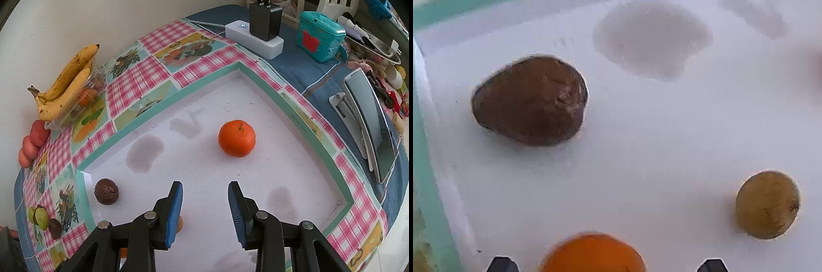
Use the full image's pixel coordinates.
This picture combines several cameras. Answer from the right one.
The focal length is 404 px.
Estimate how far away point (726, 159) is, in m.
0.17
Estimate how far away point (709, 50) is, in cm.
19.2
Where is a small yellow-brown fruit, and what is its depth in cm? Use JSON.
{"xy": [767, 205], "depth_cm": 13.9}
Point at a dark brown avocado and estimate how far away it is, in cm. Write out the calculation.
Location: (530, 99)
Endpoints: (512, 141), (551, 55)
Apparent size = sqrt((551 - 512)^2 + (141 - 55)^2) = 94 px
True size ≈ 3.5 cm
Depth = focal length * true size / apparent size = 404 * 3.5 / 94 = 15.0 cm
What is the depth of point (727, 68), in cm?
18.9
